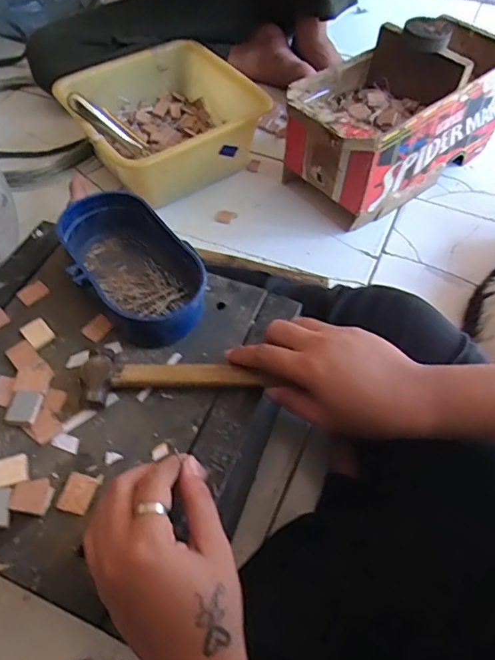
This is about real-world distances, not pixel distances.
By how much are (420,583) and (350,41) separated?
4.361 feet

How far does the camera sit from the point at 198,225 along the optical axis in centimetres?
77.7

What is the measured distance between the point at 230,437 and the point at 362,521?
0.215m

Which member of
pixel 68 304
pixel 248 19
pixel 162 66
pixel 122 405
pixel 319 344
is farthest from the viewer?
pixel 248 19

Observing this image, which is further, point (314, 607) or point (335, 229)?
point (335, 229)

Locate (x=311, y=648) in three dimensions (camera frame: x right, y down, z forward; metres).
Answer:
(0.058, 0.292, 0.470)

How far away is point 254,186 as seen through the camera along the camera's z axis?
0.834m

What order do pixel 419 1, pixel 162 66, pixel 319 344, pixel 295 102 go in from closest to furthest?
1. pixel 319 344
2. pixel 295 102
3. pixel 162 66
4. pixel 419 1

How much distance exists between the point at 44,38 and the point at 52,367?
737 millimetres

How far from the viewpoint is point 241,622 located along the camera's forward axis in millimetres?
275

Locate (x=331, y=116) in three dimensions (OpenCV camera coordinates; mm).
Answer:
(109, -277, 647)

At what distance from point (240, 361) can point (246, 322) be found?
60mm

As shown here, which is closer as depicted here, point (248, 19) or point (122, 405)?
point (122, 405)

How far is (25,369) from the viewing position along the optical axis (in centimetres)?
39.3

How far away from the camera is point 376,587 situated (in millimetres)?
487

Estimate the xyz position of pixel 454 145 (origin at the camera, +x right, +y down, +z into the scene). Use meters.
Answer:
(0.324, -0.289, 0.788)

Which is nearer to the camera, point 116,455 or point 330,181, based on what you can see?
point 116,455

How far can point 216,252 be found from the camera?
0.739 metres

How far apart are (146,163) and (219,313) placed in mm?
355

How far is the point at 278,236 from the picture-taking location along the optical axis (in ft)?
2.548

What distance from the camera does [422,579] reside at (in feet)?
1.577

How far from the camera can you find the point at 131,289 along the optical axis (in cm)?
44.2

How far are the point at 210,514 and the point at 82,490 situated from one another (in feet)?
0.335
